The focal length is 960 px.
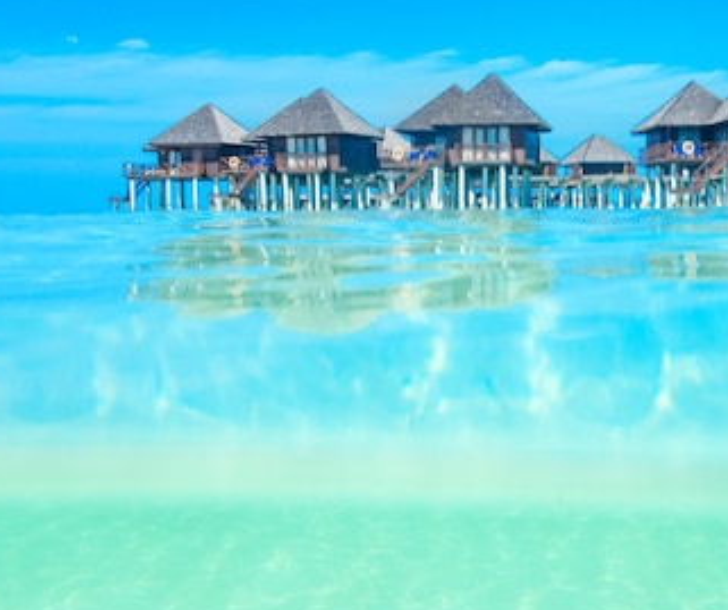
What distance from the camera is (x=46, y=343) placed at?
12906 mm

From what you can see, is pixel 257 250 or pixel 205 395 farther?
pixel 257 250

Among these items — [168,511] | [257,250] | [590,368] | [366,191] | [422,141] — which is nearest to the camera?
[168,511]

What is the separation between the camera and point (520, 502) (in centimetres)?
710

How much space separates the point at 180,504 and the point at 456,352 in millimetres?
5999

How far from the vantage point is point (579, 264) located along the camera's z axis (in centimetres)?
2072

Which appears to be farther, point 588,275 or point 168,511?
point 588,275

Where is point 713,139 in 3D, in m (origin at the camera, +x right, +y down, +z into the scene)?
(15.39, -7.33, 42.77)

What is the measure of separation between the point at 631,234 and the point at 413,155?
47.1 ft

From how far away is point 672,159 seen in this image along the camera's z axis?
4297cm

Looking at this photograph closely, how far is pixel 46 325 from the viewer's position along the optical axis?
46.1ft

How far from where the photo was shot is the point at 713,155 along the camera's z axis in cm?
4181

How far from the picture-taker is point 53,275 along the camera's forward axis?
65.9ft

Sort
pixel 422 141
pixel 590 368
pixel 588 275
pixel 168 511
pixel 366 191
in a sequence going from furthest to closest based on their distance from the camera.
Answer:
pixel 366 191, pixel 422 141, pixel 588 275, pixel 590 368, pixel 168 511

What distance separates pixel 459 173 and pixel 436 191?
128cm

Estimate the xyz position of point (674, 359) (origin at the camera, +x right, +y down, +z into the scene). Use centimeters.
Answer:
(398, 69, 1251)

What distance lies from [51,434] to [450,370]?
4.86 metres

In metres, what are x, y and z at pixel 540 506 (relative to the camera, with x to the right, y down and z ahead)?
(1.27, 1.45, 6.99)

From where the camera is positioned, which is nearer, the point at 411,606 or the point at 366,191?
the point at 411,606

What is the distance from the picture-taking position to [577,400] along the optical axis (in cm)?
1071

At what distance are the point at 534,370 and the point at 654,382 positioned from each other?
1.40 metres

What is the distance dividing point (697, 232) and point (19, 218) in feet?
143

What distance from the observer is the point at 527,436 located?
9259 mm
